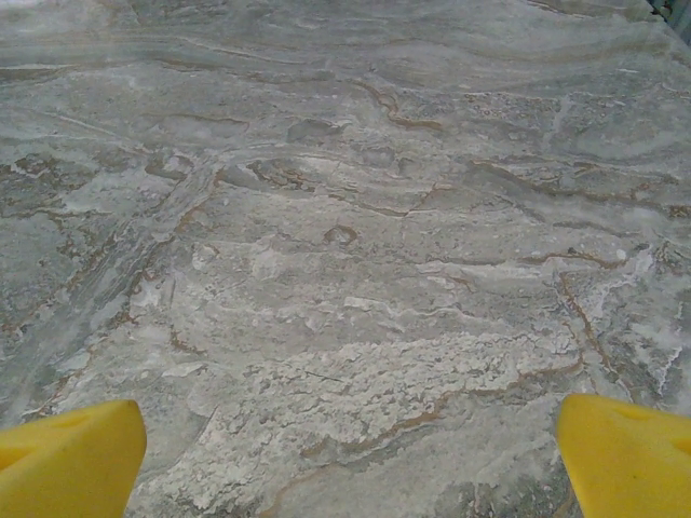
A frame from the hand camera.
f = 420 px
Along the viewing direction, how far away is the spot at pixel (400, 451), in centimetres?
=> 13.9cm.
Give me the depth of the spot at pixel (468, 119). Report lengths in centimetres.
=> 24.1cm.
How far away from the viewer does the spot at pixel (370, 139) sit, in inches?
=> 9.1in.
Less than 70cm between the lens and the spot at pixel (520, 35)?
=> Yes.
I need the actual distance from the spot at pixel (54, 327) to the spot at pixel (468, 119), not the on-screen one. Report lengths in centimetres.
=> 22.9cm.
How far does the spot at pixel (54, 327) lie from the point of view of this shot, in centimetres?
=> 16.9cm.
